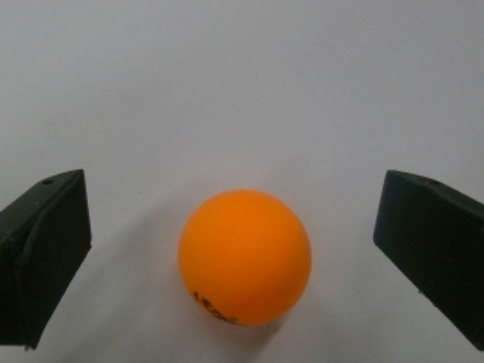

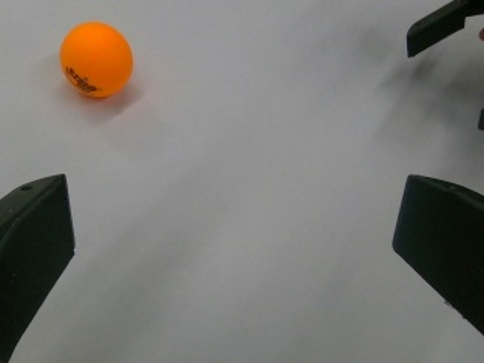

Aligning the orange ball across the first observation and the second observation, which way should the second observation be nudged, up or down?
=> down
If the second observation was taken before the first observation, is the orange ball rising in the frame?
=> no
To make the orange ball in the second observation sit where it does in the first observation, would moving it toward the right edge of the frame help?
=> yes
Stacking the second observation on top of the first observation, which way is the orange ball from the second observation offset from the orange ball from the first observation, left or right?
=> left
